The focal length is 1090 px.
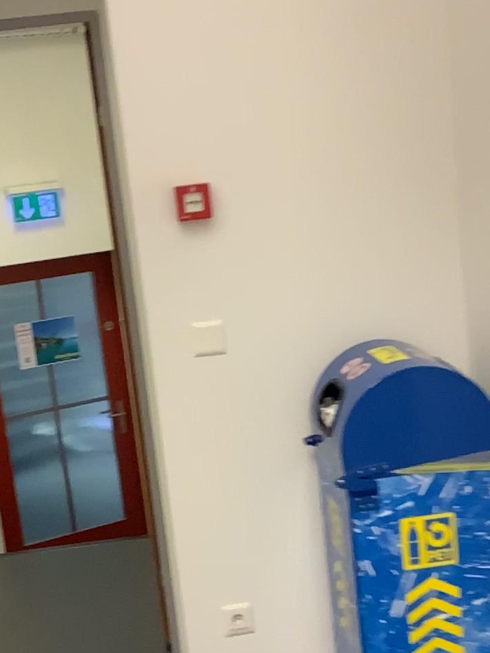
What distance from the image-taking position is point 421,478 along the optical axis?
2.46m

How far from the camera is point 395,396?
2447 millimetres

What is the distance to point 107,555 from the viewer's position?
15.1 feet

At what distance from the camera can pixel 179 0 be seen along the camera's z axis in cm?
269

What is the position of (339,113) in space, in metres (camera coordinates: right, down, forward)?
(0.23, -0.53, 2.78)

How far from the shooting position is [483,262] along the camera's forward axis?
109 inches

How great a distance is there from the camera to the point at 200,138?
275cm

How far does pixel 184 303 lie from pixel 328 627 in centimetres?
99

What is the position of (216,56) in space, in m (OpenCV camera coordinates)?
(-0.07, -0.66, 2.73)

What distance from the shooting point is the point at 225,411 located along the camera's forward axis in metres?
2.85

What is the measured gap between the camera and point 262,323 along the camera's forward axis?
2.84 meters

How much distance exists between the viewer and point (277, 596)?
294 centimetres

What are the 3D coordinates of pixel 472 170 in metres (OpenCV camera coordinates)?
(0.56, -0.38, 2.75)
